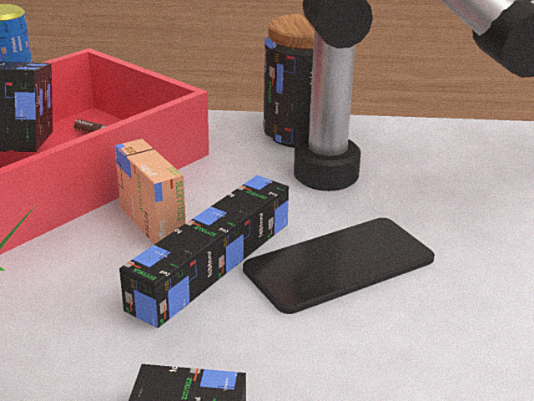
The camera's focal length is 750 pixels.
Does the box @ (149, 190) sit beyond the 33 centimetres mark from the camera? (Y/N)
Y
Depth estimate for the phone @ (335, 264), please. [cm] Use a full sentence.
The distance between the lens and the phone @ (335, 264) is 63.7 centimetres.
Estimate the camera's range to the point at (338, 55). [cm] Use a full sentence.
Measured from the camera, the point at (338, 55) is 70.0 centimetres away.
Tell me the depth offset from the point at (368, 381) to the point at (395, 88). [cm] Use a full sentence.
Relative to the camera, the point at (395, 88) is deeper than the point at (368, 381) by 220.4 centimetres.
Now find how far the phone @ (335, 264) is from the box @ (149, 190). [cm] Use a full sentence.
Measured point to point, the box @ (149, 190) and the phone @ (335, 264) are 17.2 centimetres apart.
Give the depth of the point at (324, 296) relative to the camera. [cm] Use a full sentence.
The camera depth at the point at (324, 296) is 60.0 centimetres.
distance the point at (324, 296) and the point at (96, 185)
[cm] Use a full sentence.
A string stretched from the point at (324, 296) to the point at (96, 185) would measure 25.5 centimetres.
